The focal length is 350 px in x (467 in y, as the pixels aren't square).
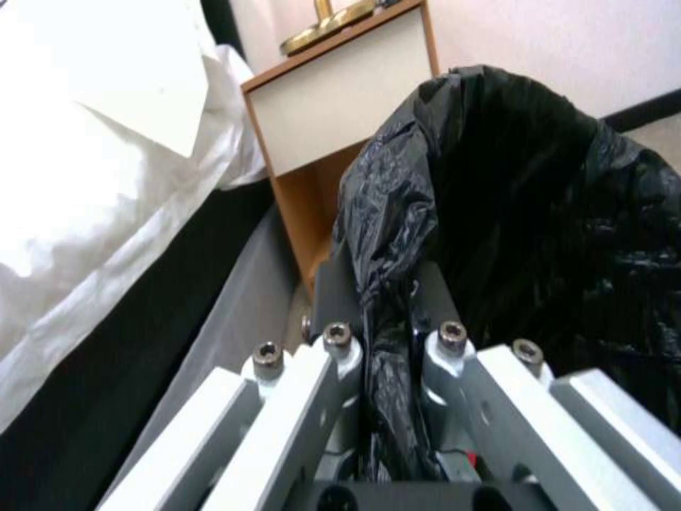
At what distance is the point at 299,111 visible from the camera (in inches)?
28.33

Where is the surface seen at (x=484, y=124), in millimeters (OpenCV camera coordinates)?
(65, -43, 153)

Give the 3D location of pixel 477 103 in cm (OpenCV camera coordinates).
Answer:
(5.8, -4.8, 14.5)

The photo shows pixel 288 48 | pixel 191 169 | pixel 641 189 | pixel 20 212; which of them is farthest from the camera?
pixel 288 48

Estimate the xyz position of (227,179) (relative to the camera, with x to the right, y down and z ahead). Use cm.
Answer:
(-23.5, -11.8, 72.2)

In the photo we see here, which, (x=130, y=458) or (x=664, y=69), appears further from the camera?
(x=664, y=69)

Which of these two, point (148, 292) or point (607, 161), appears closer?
point (607, 161)

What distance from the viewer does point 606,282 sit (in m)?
0.198

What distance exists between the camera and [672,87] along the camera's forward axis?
2.877 ft

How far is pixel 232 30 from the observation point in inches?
38.16

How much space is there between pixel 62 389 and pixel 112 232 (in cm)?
13.6

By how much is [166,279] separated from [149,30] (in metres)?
0.263

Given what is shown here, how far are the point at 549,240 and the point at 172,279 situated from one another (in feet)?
1.698

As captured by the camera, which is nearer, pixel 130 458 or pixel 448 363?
pixel 448 363

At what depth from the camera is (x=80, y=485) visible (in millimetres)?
363

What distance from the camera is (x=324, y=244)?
97.7 centimetres

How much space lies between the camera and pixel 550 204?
0.644 ft

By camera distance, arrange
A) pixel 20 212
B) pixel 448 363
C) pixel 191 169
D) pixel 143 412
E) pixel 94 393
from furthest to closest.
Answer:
pixel 191 169 → pixel 143 412 → pixel 94 393 → pixel 20 212 → pixel 448 363

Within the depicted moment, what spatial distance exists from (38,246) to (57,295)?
3.9 centimetres

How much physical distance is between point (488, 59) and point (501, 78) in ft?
2.959

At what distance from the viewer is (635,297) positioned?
0.190m

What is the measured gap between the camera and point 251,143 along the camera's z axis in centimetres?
76.0

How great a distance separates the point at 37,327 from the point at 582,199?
44.3 centimetres
